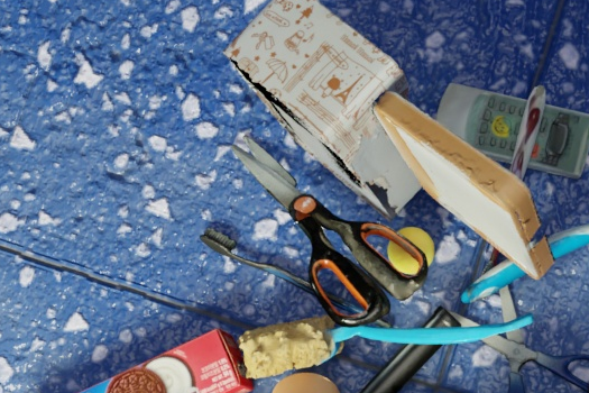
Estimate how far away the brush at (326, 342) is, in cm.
84.8
